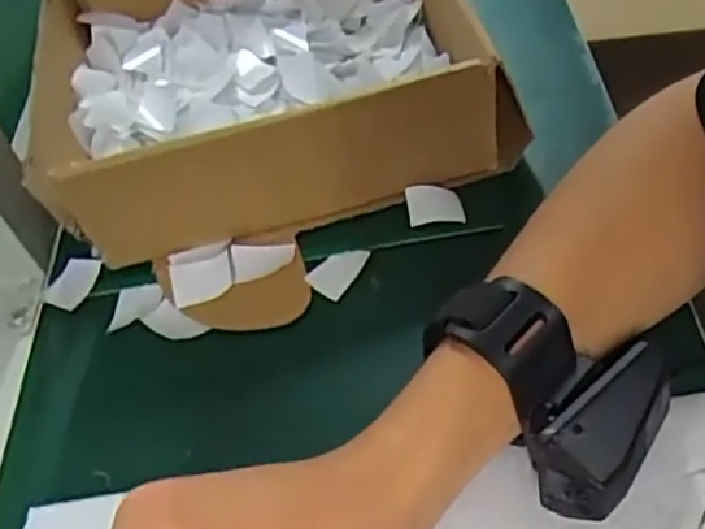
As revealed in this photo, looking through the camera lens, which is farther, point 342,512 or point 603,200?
point 603,200

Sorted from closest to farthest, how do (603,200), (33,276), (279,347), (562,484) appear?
(562,484) < (603,200) < (279,347) < (33,276)

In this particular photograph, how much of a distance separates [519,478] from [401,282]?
118 millimetres

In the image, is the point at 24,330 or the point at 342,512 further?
the point at 24,330

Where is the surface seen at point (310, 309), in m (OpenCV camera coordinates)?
(-0.017, 0.021, 0.381)

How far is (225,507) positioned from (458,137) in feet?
0.721

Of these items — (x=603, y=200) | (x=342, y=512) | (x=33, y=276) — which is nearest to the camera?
(x=342, y=512)

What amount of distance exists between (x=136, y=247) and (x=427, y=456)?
197 millimetres

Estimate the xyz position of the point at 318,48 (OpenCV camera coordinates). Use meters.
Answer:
(-0.017, -0.128, 0.480)

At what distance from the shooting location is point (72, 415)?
36.7cm

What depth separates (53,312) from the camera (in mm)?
403

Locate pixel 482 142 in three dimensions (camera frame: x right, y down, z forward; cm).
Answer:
(6.7, -6.3, 39.9)

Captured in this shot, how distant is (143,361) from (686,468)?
0.236m

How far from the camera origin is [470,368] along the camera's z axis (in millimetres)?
276

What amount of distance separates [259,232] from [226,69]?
0.101 m

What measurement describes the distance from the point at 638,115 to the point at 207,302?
0.218 metres

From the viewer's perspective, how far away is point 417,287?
383 millimetres

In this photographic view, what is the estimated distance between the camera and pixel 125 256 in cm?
40.3

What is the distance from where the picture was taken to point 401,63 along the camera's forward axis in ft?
1.528

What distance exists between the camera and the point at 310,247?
402 mm

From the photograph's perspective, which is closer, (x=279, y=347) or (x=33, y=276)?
(x=279, y=347)

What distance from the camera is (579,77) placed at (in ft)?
1.510

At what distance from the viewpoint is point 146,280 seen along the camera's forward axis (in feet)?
1.351
